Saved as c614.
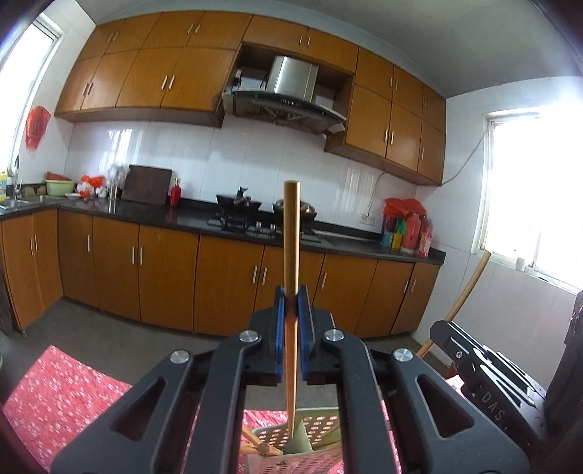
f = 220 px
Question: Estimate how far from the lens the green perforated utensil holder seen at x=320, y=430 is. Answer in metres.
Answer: 0.22 m

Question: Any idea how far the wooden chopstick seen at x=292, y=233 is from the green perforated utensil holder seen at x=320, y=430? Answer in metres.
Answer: 0.30 m

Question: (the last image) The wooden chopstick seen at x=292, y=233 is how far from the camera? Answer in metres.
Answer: 0.10 m

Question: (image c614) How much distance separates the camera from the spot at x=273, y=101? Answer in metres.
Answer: 1.23 m

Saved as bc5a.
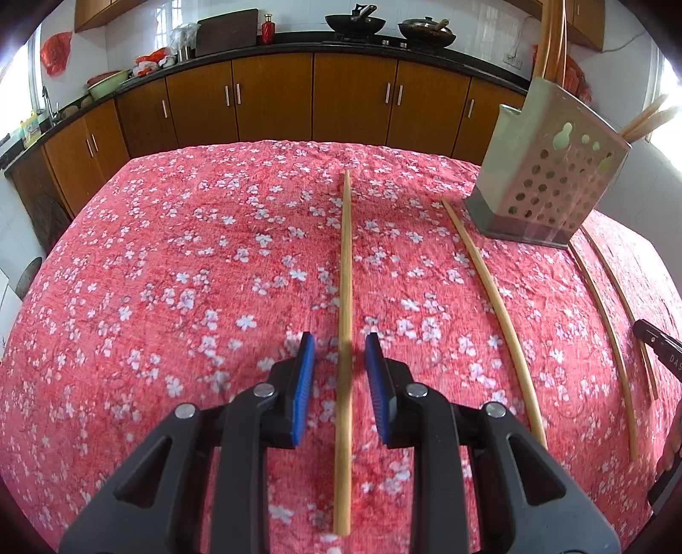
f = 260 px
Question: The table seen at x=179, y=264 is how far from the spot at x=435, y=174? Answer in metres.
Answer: 0.26 m

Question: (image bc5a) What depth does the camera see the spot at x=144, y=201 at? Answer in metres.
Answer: 0.20 m

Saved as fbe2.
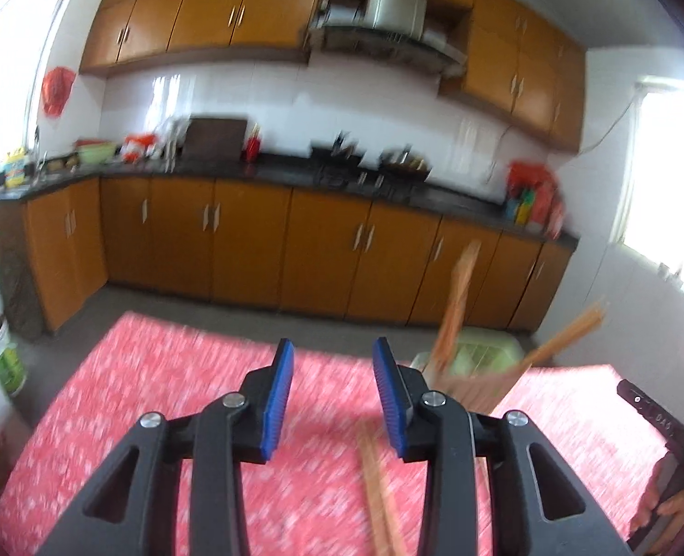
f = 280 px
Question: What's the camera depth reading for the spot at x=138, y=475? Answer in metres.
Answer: 0.04 m

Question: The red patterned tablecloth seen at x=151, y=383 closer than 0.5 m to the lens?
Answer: yes

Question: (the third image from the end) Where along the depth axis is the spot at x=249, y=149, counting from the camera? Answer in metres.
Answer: 1.67 m

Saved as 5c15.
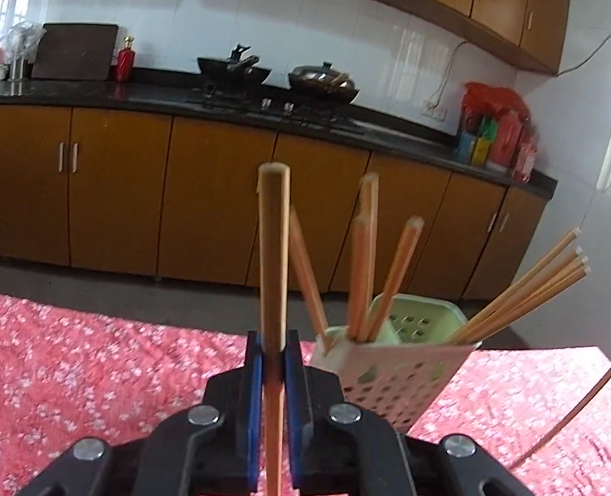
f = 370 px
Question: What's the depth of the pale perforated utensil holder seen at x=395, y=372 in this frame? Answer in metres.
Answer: 0.28 m

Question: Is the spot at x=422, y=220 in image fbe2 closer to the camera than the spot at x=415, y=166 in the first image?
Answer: yes

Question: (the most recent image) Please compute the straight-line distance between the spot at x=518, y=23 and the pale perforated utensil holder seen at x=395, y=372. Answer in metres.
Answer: 2.04 m

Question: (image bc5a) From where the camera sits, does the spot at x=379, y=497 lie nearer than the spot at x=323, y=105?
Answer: yes

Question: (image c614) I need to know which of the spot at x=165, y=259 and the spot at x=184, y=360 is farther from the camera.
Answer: the spot at x=165, y=259

